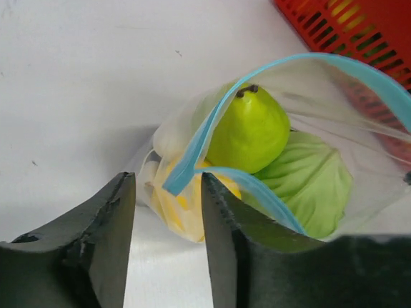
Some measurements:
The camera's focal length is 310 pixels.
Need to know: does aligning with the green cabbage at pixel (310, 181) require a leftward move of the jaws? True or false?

False

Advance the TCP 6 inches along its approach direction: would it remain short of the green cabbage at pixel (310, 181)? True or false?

False

